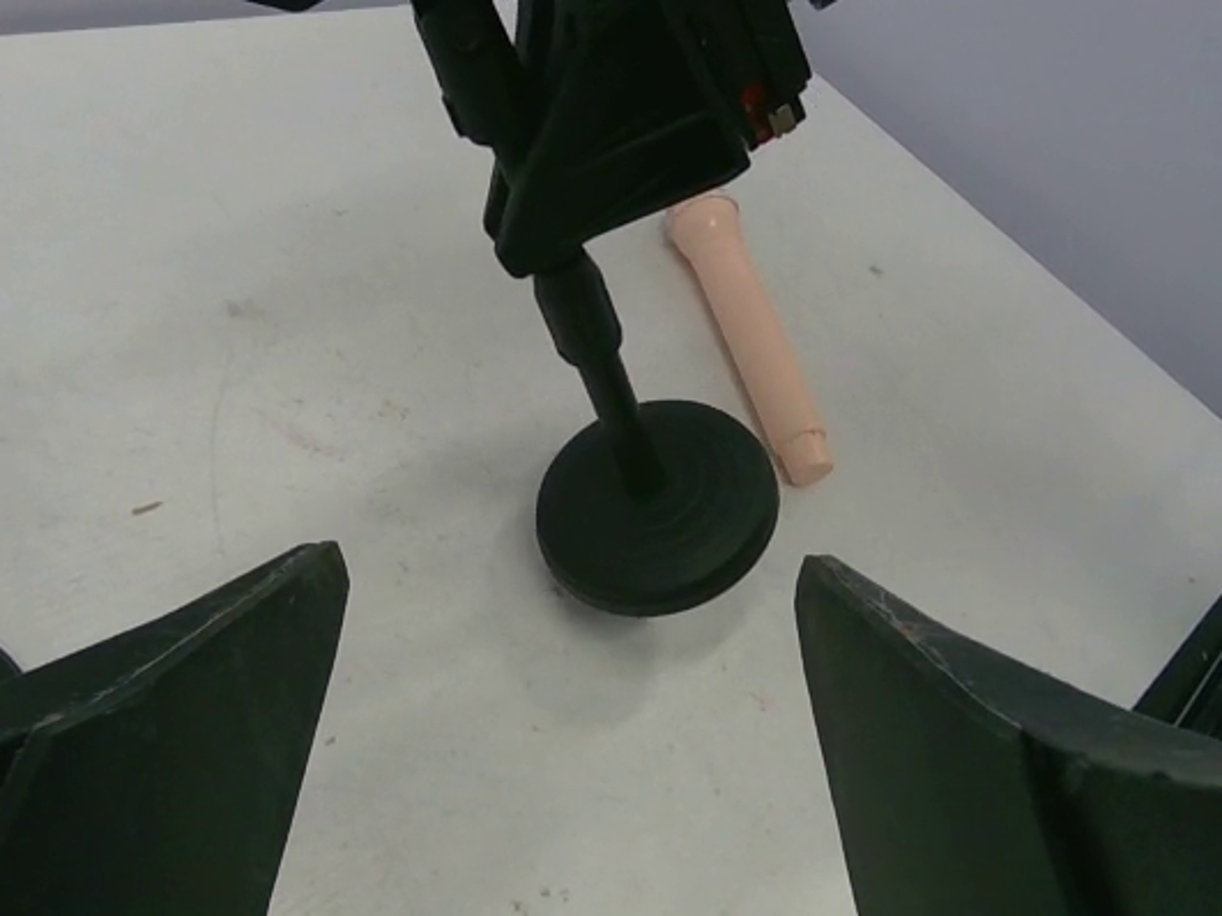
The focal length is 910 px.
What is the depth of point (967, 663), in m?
0.10
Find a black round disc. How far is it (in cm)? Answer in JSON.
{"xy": [634, 558], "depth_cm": 37.7}
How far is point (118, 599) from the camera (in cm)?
36.2
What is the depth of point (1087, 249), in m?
0.78
